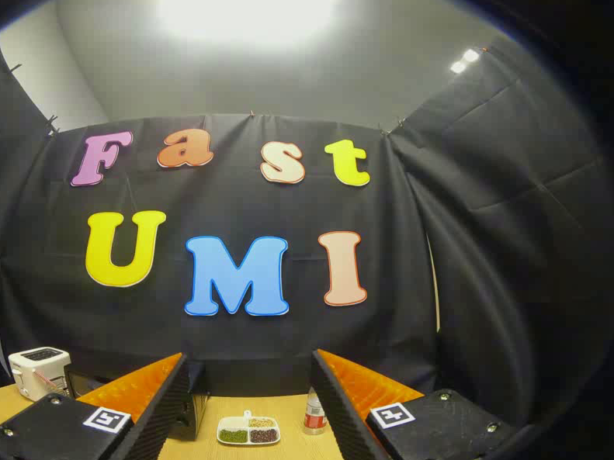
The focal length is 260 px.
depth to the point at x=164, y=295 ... 64cm
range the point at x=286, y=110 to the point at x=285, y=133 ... 147cm
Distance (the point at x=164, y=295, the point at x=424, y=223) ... 103cm
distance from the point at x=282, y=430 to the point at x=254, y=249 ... 63cm
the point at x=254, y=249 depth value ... 78cm
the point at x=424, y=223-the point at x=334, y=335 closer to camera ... The point at x=334, y=335
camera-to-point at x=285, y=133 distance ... 105cm
